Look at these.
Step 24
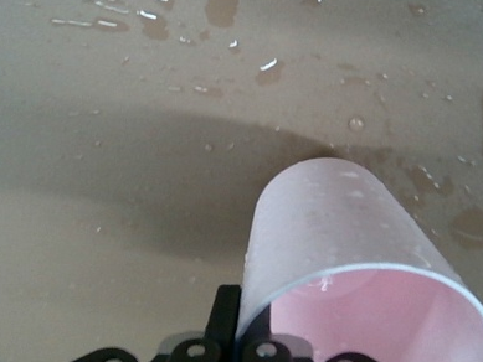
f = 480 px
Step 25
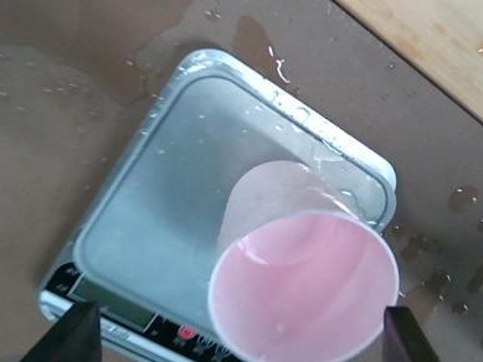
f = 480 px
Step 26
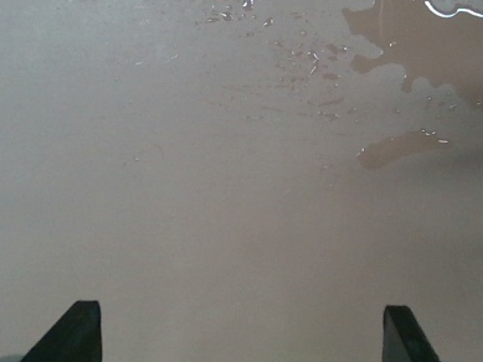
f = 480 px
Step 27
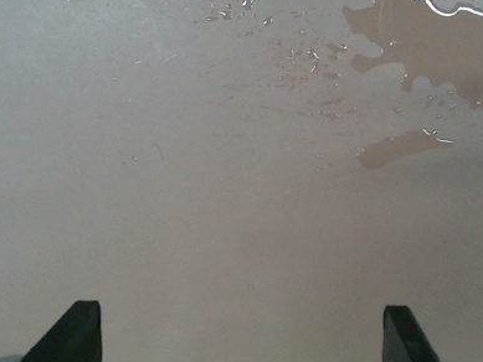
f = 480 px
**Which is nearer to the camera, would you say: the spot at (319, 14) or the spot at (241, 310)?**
the spot at (319, 14)

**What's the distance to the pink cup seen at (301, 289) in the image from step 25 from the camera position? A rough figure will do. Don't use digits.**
two hundred fifty-four millimetres

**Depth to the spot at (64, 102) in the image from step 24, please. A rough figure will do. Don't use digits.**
two hundred twelve millimetres

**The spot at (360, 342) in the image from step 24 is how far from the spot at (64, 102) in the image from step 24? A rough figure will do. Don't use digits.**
one hundred fifty-seven millimetres

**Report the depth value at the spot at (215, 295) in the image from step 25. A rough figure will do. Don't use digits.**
two hundred one millimetres

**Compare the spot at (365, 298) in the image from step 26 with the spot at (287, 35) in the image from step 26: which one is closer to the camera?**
the spot at (287, 35) in the image from step 26

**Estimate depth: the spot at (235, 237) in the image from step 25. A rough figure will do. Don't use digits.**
one hundred ninety-two millimetres

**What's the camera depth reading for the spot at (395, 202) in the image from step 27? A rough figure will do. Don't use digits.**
six hundred twenty-four millimetres

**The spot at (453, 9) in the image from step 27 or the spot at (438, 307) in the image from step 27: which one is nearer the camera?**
the spot at (453, 9) in the image from step 27

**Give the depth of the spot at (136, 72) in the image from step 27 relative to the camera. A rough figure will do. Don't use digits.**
five hundred ninety-four millimetres

